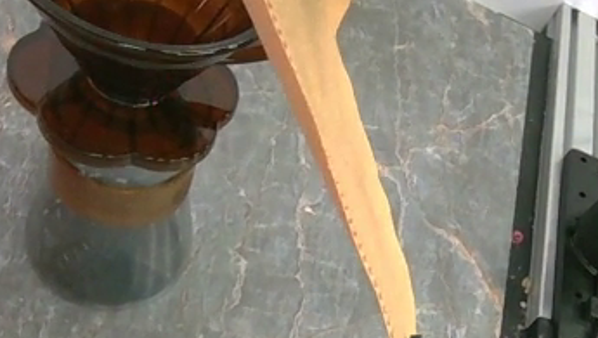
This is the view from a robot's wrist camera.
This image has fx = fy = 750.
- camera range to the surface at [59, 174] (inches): 14.5
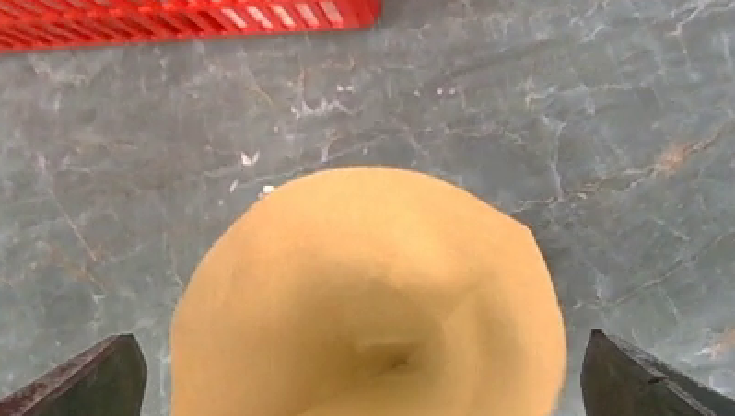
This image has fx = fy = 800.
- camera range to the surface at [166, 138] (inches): 20.0
